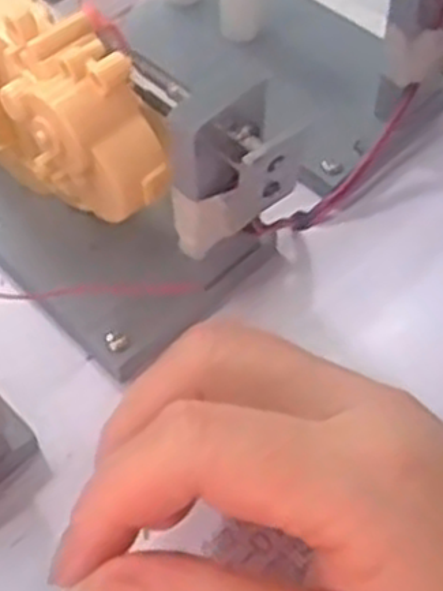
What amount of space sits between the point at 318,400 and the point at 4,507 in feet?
0.34

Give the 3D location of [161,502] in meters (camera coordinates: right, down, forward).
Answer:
(-0.013, 0.043, 0.211)

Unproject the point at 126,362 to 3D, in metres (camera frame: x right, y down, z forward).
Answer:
(-0.029, 0.019, 0.291)

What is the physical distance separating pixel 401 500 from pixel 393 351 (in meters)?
0.10

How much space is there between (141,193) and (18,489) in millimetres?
89

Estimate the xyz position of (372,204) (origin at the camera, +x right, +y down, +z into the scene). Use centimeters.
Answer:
(5.1, -3.2, 33.0)

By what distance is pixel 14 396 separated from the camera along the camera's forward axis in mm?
296

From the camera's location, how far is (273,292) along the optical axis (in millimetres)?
313

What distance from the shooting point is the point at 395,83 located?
0.32 m

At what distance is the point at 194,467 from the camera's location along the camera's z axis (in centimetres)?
20.7

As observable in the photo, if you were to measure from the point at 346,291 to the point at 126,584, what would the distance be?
0.438 ft

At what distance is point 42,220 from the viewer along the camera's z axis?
0.32m

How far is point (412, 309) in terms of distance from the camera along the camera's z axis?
0.31 metres

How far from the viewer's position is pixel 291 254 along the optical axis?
0.32 metres

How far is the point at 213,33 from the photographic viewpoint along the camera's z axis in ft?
1.20

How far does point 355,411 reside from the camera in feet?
0.73
